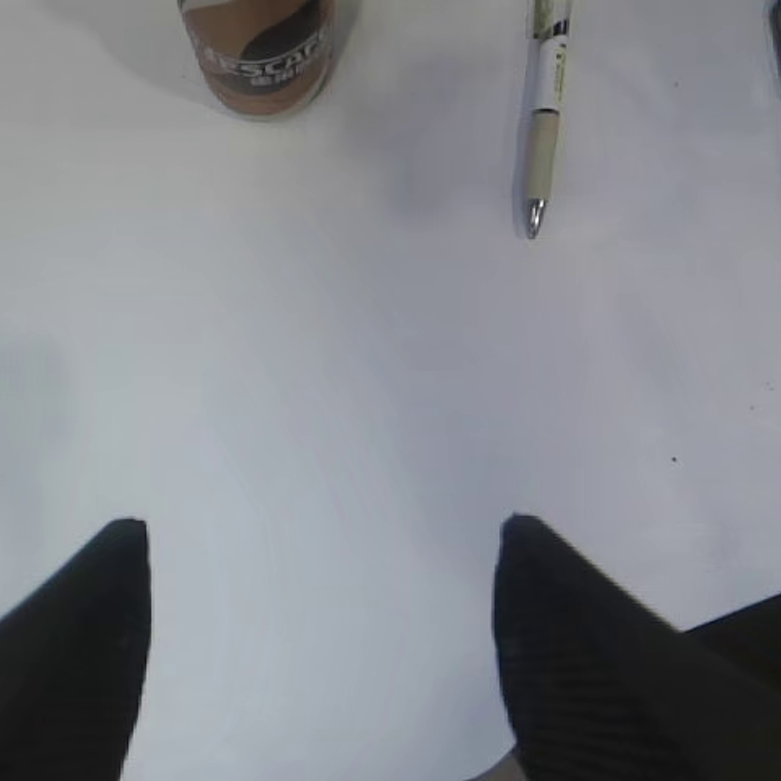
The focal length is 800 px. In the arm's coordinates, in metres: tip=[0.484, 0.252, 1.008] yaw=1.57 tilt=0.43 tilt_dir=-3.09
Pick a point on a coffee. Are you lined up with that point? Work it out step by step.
Coffee: at (264, 49)
Spot straight below the gripper: (325, 468)
Offset right in the picture ≈ -0.023 m
Offset up in the picture ≈ 0.152 m
Picture right, in the arm's axes = (cos(yaw), sin(yaw)) = (cos(1.57), sin(1.57)) = (0.001, 1.000)
Picture up, in the arm's axes = (-sin(yaw), cos(yaw)) = (-1.000, 0.001)
Move = offset right · picture right + offset up · picture up = -0.023 · (0.001, 1.000) + 0.152 · (-1.000, 0.001) = (-0.152, -0.023) m
Target = tip + move = (0.484, 0.252) + (-0.152, -0.023) = (0.332, 0.229) m
Length of the move = √((-0.152)² + (-0.023)²) = 0.154 m
Lined up (within 0.02 m)? 0.154 ≥ 0.02, so no
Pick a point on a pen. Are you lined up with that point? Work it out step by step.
Pen: at (539, 174)
Spot straight below the gripper: (325, 468)
Offset right in the picture ≈ 0.091 m
Offset up in the picture ≈ 0.127 m
Picture right, in the arm's axes = (cos(yaw), sin(yaw)) = (cos(1.57), sin(1.57)) = (0.001, 1.000)
Picture up, in the arm's axes = (-sin(yaw), cos(yaw)) = (-1.000, 0.001)
Move = offset right · picture right + offset up · picture up = 0.091 · (0.001, 1.000) + 0.127 · (-1.000, 0.001) = (-0.127, 0.091) m
Target = tip + move = (0.484, 0.252) + (-0.127, 0.091) = (0.357, 0.343) m
Length of the move = √((-0.127)² + 0.091²) = 0.156 m
Lined up (within 0.02 m)? 0.156 ≥ 0.02, so no
